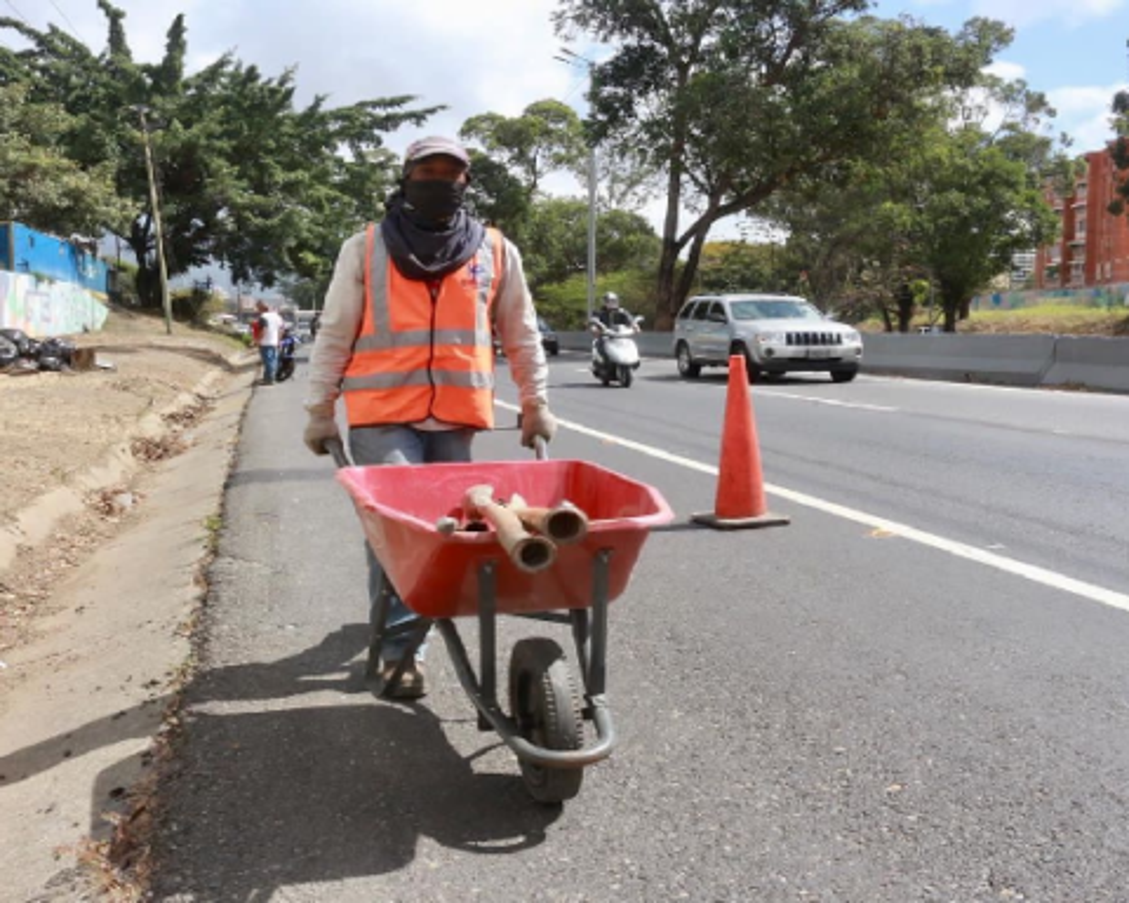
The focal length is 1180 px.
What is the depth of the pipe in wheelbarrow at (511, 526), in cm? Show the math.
Endpoints: (466, 491), (547, 566)
Physical size ~ 27.9 cm
Size in the image = sqrt((547 - 466)**2 + (566 - 491)**2) = 110 px
Distance = focal length * physical size / size in the image = 1180 * 27.9 / 110 = 299.3 cm
